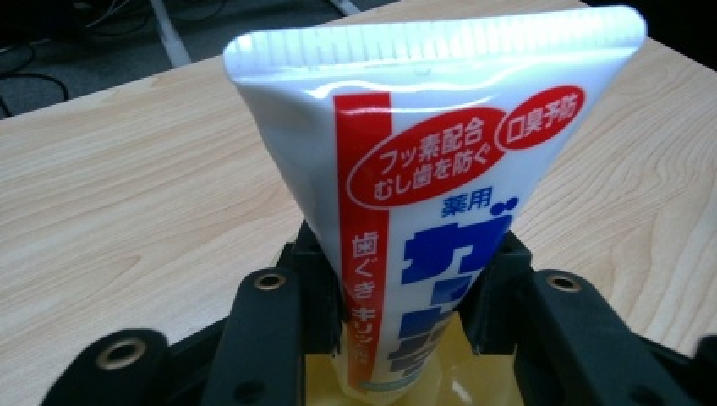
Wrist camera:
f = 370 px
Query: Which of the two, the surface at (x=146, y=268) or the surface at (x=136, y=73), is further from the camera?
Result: The surface at (x=136, y=73)
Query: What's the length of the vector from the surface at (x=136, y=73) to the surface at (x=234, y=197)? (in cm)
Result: 135.1 cm
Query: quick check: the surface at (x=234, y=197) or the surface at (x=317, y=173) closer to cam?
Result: The surface at (x=317, y=173)
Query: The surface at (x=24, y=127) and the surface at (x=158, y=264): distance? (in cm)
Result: 17.6 cm
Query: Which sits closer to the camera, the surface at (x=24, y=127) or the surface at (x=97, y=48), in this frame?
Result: The surface at (x=24, y=127)
